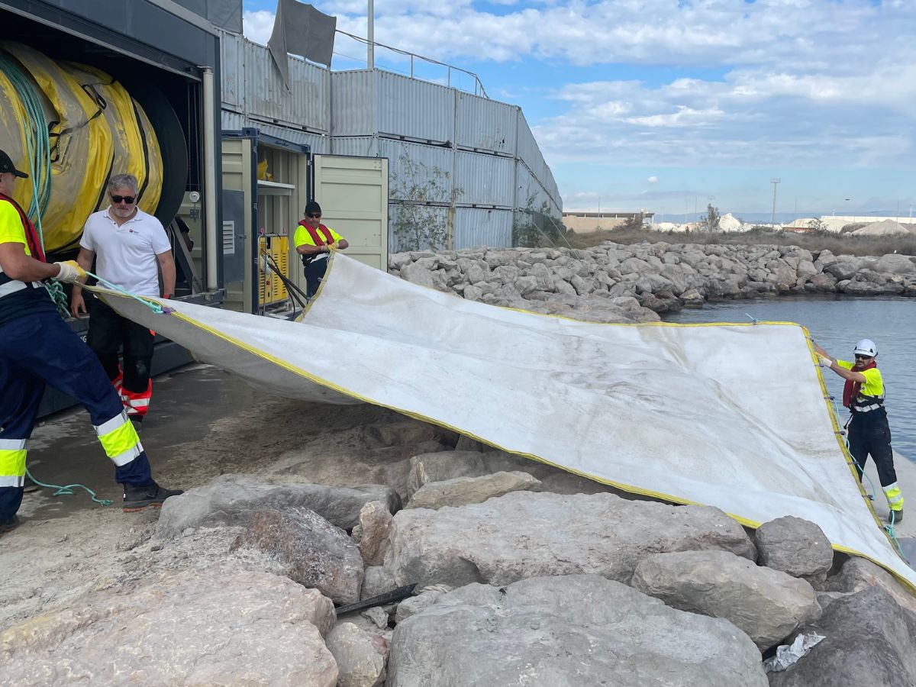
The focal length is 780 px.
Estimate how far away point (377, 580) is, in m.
3.117
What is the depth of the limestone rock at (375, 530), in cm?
334.6
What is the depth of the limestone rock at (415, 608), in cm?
287.3
